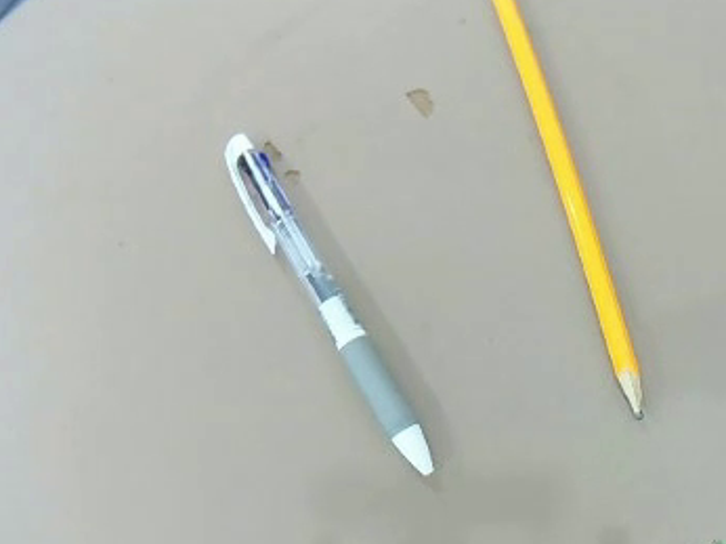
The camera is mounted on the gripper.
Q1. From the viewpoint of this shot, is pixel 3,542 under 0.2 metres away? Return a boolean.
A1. false

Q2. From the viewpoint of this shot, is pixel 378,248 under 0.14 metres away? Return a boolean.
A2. false

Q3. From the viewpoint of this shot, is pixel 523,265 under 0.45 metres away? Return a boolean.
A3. true

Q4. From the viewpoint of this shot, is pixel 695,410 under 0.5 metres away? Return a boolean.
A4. true

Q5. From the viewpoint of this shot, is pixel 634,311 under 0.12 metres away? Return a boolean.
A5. false

